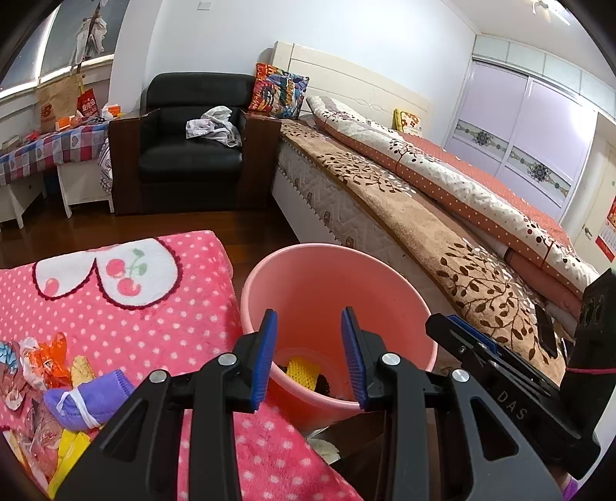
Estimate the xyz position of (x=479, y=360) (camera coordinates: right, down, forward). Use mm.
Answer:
(97, 61, 99)

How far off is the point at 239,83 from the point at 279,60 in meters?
0.346

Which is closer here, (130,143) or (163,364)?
(163,364)

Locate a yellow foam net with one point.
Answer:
[302,370]

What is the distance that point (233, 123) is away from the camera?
1243 mm

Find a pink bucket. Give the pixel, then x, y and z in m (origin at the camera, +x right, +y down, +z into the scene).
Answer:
(266, 278), at (-0.049, 0.028, 0.271)

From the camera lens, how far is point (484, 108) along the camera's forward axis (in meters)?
1.830

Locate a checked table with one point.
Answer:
(46, 150)

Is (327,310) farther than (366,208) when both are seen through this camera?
No

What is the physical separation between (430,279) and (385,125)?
1975 millimetres

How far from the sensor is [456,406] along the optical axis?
0.052 meters

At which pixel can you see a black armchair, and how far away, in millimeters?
[189,154], 993 millimeters

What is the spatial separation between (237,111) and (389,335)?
1.518 meters

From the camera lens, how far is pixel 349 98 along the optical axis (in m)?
1.633

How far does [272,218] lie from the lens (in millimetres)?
1323

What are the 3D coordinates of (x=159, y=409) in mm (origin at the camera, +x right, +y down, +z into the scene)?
(-44, 46, 48)

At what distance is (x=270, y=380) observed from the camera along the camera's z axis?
0.616ft

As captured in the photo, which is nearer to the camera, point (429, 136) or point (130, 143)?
point (130, 143)

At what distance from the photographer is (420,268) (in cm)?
48.5

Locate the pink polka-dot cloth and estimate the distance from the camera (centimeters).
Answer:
(162, 316), 21.1 centimeters

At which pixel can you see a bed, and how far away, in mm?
[443,216], 610 mm

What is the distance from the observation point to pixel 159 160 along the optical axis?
0.927 meters

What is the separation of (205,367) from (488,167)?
3.053m
